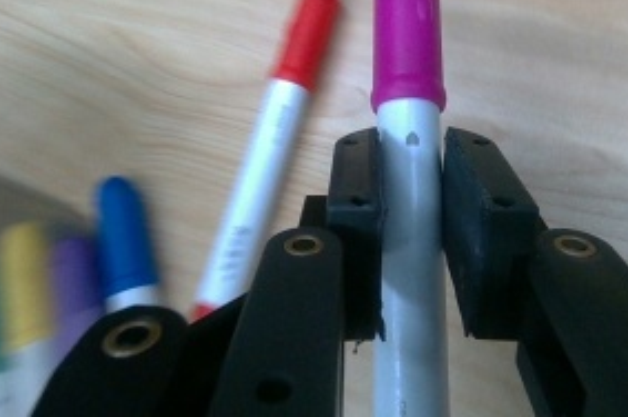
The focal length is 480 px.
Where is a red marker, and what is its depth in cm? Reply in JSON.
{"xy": [225, 280], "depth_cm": 16.0}
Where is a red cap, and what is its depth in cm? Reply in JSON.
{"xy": [309, 27], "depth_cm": 18.3}
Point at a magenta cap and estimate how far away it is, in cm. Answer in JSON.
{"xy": [407, 34], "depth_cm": 11.6}
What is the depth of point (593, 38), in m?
0.166
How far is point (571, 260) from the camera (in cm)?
7.0
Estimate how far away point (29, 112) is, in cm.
22.9
